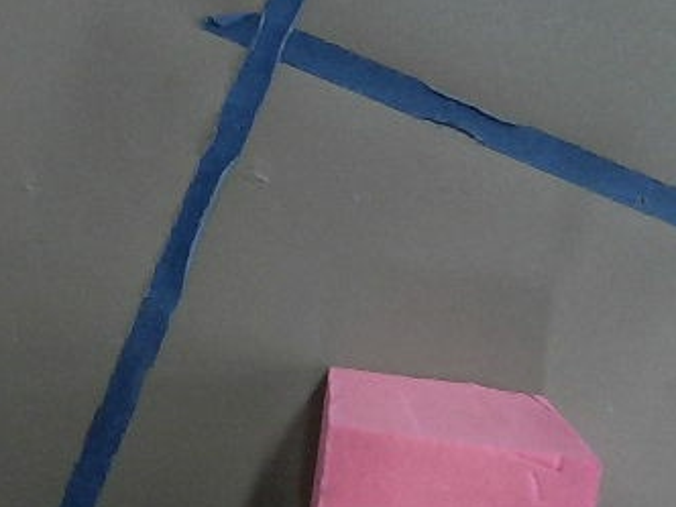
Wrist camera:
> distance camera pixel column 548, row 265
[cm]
It's roughly 26.5 centimeters from the lens.
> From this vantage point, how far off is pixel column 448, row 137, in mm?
Roughly 261 millimeters.
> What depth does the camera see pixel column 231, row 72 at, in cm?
It's roughly 25.9 centimeters from the lens.
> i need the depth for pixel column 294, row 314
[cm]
Its depth is about 26.6 centimeters.
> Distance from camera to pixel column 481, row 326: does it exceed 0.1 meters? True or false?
True
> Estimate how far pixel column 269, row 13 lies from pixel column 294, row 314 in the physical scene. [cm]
About 8.4 centimeters apart.
